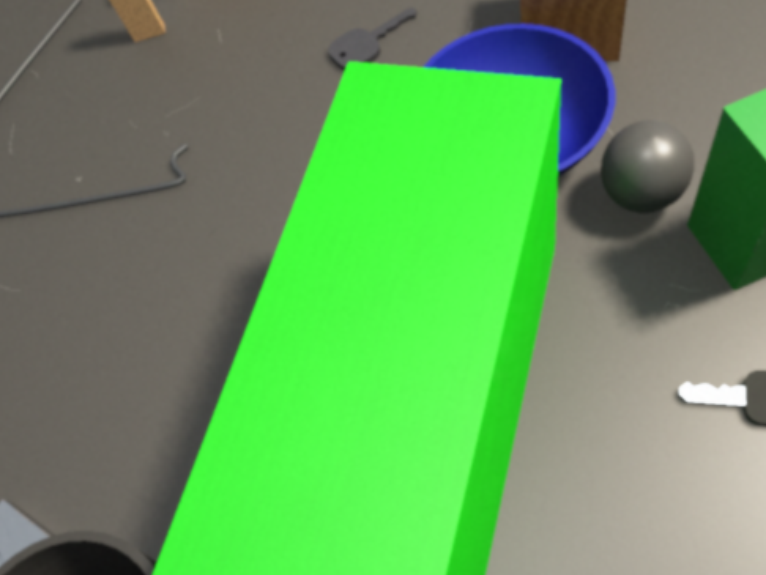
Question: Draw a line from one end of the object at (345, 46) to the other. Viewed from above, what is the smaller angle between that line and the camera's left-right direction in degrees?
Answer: 35°.

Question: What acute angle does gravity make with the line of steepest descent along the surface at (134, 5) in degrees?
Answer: 0°.

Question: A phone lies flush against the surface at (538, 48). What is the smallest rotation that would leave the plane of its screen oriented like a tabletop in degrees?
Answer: 64°.

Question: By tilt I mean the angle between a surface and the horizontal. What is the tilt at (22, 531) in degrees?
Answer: 0°.

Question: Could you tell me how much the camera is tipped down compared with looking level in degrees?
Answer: 58°.

